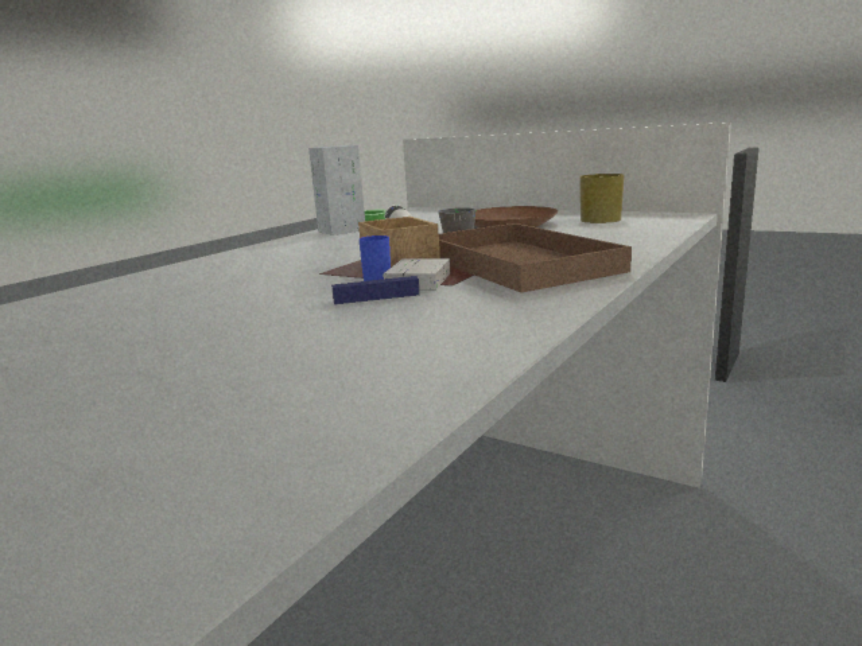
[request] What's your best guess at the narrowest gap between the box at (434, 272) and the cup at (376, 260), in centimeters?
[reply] 0.8 centimetres
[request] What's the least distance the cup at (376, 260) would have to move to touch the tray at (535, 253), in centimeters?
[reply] 11.0 centimetres
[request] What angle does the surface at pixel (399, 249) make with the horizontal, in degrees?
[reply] 90 degrees
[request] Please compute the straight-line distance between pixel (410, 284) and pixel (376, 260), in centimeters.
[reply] 9.8 centimetres
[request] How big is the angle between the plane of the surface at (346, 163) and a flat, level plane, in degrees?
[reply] 90 degrees
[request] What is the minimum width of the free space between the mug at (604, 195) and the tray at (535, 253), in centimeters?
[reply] 27.0 centimetres
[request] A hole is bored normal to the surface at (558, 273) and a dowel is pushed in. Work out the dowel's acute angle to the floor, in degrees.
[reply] 0 degrees
